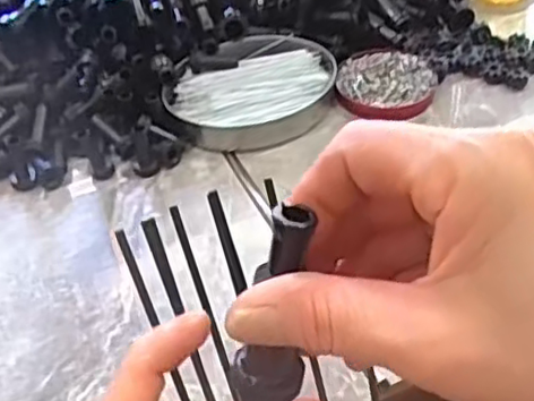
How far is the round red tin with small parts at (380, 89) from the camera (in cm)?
58.3
